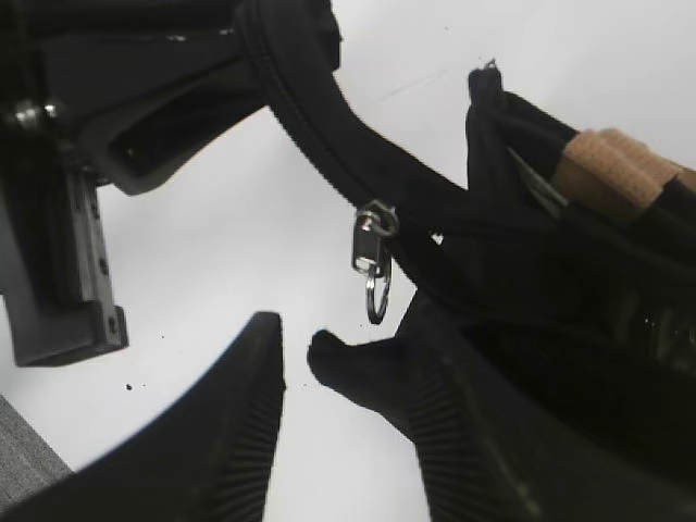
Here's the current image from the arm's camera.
Compute the depth of pixel (547, 169) in camera coordinates. I need it in cm.
=> 16.2
Taking depth into account, what's the distance between pixel (485, 21) and pixel (319, 300), in cm?
=> 21.0
How far off is pixel (633, 146) from whoever took this picture, in cm?
=> 15.7
Please tell me the depth of pixel (485, 21) as seen from the camera. I need it in cm.
=> 34.7
How far is pixel (558, 506) to pixel (96, 373), in cm?
=> 38.9
Can you estimate how far pixel (633, 146) is from pixel (133, 351), in cm?
=> 33.7
How far off is pixel (558, 506) from whoever took this picture, in cm?
=> 5.5
Camera distance of pixel (96, 373), in cm?
=> 38.2
